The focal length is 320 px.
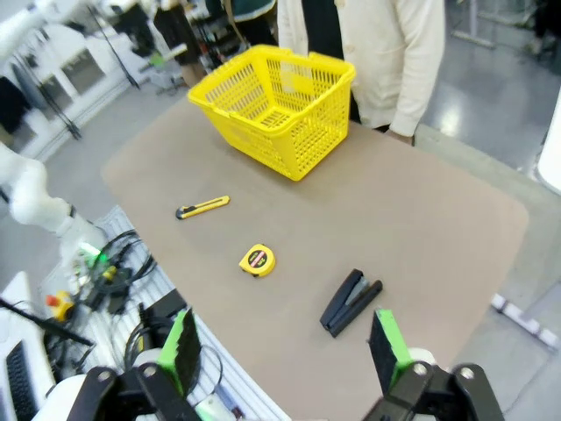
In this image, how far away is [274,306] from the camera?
0.565 meters

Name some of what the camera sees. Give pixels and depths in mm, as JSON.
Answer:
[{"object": "stapler", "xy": [350, 301], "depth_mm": 506}]

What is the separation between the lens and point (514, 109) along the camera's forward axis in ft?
6.061

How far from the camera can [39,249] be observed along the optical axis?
240.4 cm

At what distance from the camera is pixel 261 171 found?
777mm

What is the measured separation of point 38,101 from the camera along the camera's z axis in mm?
3164

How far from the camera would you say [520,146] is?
166.1 centimetres

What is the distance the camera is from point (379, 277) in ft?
1.776

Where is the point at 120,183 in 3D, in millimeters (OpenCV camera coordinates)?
(-517, -109, 936)

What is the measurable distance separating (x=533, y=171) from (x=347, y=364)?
74.52 inches

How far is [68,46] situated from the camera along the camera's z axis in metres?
3.068

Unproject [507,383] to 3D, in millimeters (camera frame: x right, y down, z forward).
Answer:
(973, 712, 974)

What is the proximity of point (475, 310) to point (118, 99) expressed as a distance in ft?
15.199

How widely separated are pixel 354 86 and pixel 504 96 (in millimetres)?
2043

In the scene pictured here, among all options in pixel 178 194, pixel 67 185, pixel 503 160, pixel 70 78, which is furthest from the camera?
pixel 70 78

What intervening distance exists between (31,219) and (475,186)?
3.774ft

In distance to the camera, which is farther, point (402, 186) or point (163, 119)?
point (163, 119)
